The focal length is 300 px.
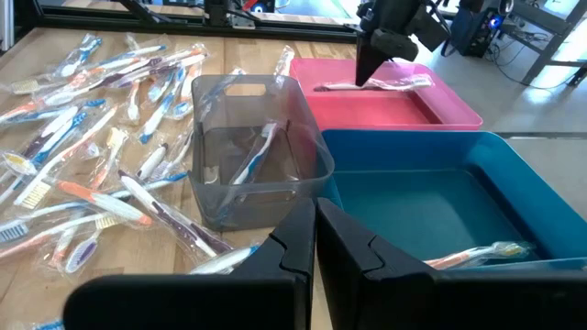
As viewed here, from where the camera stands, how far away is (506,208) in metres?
0.377

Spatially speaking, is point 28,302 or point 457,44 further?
point 457,44

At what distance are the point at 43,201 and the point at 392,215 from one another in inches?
14.59

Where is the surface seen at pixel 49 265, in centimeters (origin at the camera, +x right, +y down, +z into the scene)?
(-21.6, 9.1, 26.2)

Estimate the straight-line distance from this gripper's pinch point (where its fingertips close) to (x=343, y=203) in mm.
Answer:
260

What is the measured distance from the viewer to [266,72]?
57.7cm

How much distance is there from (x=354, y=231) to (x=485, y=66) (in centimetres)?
364.6

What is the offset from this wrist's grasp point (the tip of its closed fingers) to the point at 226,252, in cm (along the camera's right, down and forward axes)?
(-7.4, 6.8, 17.6)

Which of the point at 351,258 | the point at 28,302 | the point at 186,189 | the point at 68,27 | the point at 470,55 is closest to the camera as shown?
the point at 351,258

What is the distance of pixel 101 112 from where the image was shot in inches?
16.19

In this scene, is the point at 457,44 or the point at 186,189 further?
the point at 457,44

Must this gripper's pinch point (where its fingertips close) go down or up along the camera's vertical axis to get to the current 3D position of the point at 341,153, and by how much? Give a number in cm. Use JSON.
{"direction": "up", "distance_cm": 3.0}

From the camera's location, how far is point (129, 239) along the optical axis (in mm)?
292

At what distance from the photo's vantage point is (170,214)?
29.7 cm

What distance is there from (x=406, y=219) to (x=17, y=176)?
17.11 inches

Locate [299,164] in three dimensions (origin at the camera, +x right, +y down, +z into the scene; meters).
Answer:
(0.009, 0.003, 0.398)

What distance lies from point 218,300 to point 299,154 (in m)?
0.371

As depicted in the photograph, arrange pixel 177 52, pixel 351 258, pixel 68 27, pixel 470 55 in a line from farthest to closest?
pixel 470 55 > pixel 68 27 > pixel 177 52 > pixel 351 258

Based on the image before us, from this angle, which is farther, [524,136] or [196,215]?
[524,136]

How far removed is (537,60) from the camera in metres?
2.651

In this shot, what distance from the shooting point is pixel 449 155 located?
1.362ft

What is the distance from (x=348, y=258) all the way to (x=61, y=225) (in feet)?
1.038

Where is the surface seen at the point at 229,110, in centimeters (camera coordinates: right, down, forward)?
(-8.8, -7.4, 42.2)

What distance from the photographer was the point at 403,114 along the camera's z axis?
52.8 centimetres

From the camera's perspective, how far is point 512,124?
7.370 feet

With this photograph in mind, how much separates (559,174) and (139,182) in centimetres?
241.7

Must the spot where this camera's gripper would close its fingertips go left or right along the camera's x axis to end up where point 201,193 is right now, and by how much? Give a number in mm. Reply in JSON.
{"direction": "left", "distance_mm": 94}
